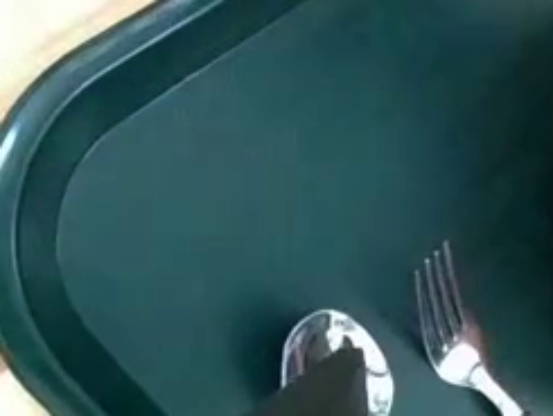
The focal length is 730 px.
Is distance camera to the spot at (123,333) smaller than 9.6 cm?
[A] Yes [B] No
[B]
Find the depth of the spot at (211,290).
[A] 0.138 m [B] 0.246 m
[B]
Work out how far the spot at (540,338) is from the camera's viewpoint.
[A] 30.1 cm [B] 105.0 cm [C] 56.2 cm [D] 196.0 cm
[A]
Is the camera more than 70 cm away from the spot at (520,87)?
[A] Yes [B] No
[B]
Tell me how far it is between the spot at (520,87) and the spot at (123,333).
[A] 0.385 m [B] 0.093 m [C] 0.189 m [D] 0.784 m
[C]
